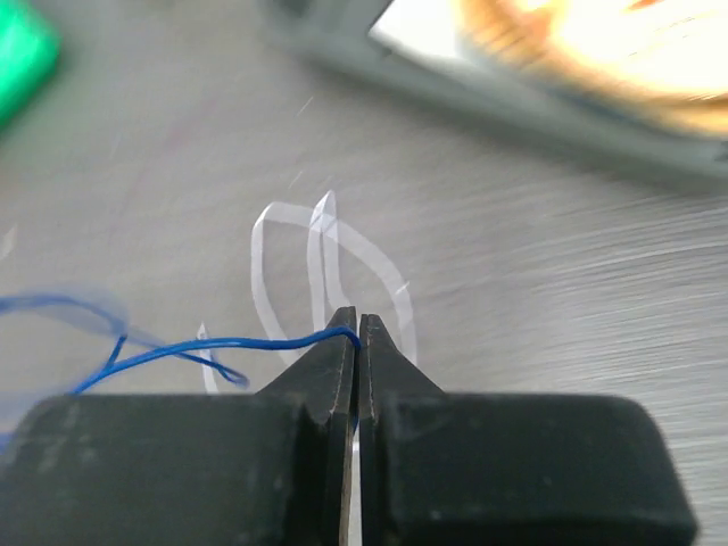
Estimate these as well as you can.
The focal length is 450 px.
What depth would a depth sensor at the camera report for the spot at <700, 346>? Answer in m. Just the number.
0.243

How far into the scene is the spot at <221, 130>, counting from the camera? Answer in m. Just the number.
0.326

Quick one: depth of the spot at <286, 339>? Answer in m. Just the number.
0.282

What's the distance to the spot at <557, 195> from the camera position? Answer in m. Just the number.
0.274

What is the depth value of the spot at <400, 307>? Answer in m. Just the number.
0.275

